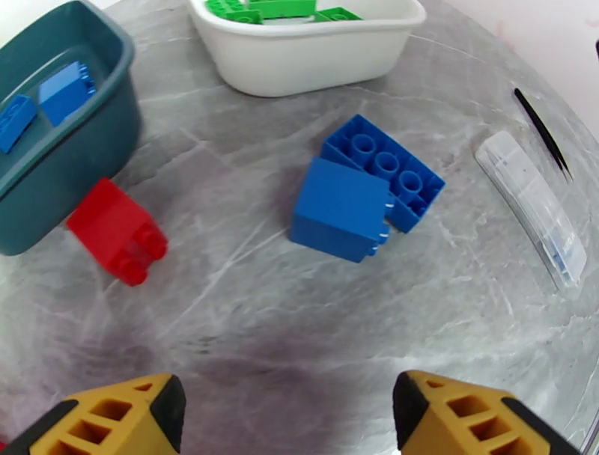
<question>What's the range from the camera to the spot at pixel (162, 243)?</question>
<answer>14.4 centimeters</answer>
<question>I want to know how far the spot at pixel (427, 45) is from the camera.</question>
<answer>25.2 centimeters</answer>
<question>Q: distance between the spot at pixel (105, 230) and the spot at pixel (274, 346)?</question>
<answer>9.4 centimeters</answer>
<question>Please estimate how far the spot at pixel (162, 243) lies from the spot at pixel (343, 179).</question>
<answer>9.1 centimeters</answer>
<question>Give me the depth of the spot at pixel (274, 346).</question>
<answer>14.0 centimeters</answer>
